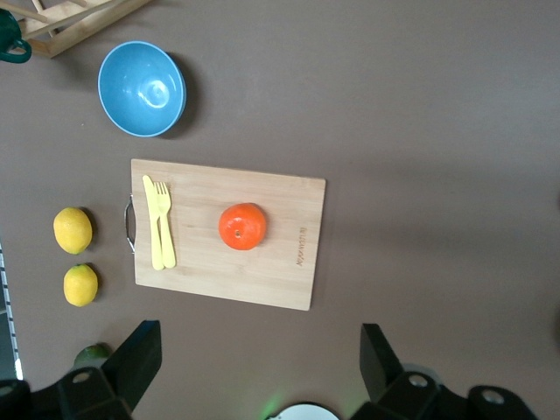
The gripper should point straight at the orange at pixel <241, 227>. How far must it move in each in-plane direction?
Translate 53 millimetres left and 10 millimetres up.

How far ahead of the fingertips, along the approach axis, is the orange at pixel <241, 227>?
That'd be 359 millimetres.

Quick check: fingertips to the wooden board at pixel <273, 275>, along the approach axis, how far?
431 millimetres from the fingertips.

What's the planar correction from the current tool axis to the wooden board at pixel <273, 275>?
It's 7 millimetres left and 85 millimetres down.

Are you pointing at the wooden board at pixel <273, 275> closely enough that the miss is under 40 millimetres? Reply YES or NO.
NO.

